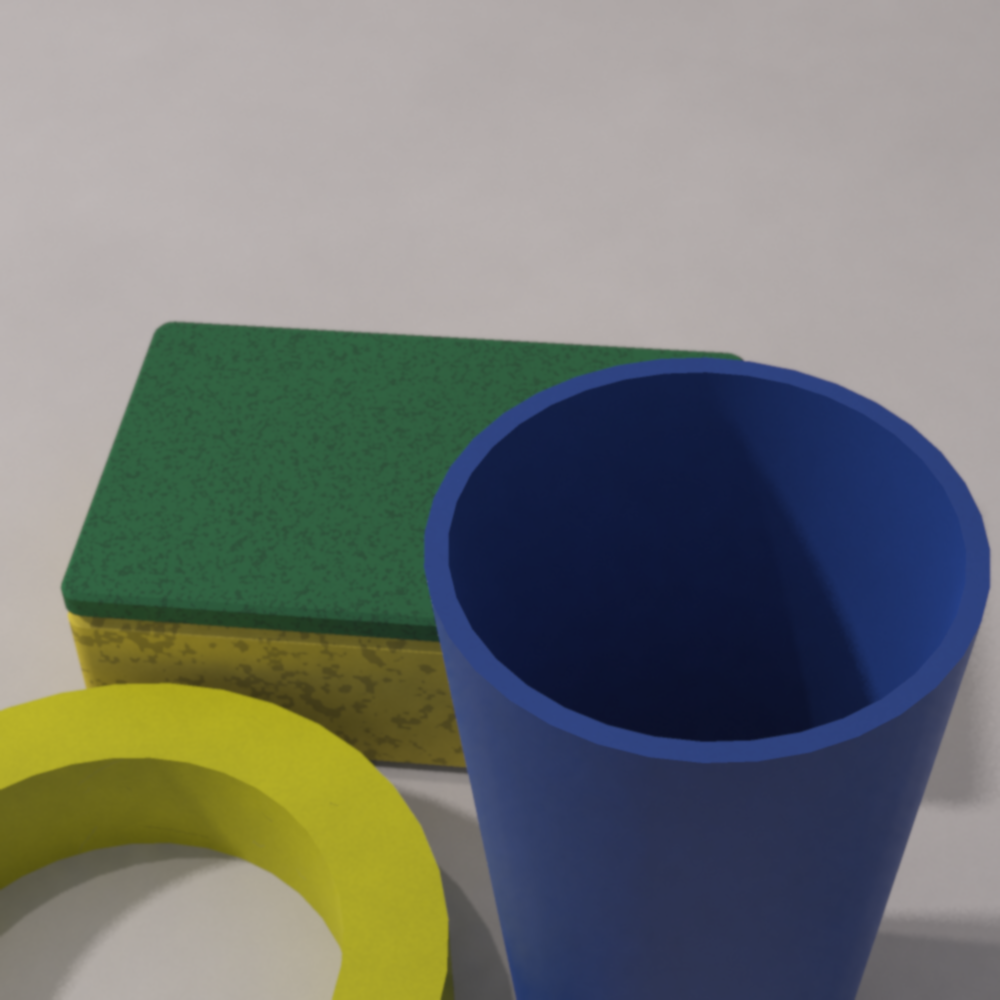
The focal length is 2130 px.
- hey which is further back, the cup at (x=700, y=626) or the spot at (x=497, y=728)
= cup at (x=700, y=626)
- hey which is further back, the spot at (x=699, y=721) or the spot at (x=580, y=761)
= spot at (x=699, y=721)
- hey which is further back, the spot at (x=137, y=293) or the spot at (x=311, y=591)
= spot at (x=137, y=293)
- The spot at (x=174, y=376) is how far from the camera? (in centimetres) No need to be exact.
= 40
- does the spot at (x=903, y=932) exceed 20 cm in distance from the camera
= yes
